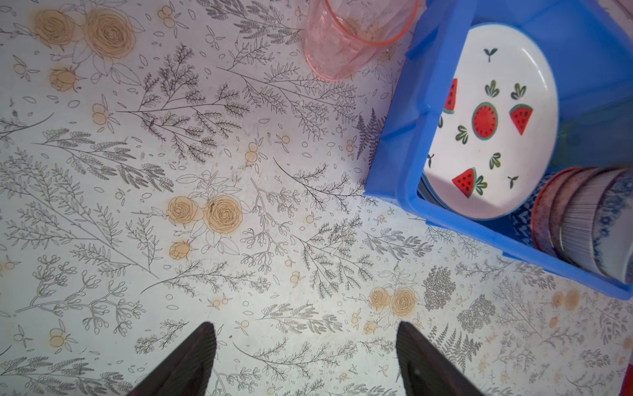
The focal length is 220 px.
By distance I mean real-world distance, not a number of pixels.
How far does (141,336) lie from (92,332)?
4.3 centimetres

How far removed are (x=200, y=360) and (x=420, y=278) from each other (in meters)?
0.309

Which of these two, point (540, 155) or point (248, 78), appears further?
point (540, 155)

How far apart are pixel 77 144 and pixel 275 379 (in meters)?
0.314

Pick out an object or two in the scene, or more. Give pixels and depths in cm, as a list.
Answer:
- tumbler (353, 37): 16.6 cm

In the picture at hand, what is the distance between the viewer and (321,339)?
0.932 ft

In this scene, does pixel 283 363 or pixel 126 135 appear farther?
pixel 283 363

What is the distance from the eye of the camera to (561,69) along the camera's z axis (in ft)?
0.916

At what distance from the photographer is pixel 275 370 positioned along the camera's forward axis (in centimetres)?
27.2

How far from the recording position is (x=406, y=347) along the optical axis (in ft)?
0.277

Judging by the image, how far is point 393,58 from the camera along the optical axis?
275 millimetres

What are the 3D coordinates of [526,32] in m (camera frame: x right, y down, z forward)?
(0.247, -0.185, 0.251)

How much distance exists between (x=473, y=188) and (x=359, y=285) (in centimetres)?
18.5

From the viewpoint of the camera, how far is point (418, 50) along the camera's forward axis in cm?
24.6

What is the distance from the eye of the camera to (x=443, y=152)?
10.33 inches

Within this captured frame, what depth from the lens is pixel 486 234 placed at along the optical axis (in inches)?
8.10

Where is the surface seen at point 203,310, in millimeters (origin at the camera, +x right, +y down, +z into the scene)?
(-115, 106, 245)

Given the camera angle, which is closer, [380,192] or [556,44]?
[380,192]
